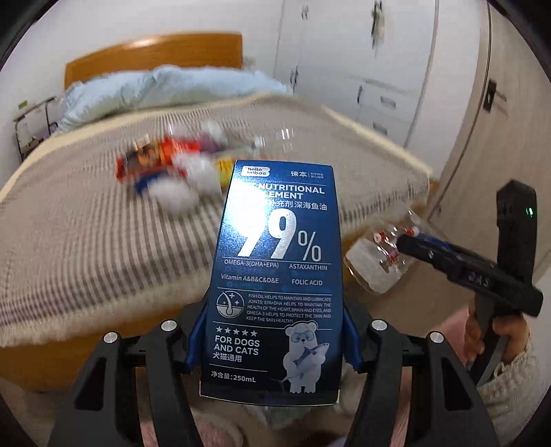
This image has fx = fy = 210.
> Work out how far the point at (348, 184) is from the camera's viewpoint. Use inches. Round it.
16 inches.
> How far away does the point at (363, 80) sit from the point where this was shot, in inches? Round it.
45 inches.
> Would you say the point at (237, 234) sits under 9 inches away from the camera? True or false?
True.
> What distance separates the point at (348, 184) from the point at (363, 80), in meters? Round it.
1.34 meters.
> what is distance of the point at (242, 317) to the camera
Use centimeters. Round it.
9 centimeters.
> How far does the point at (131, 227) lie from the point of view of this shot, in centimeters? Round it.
24 centimeters.
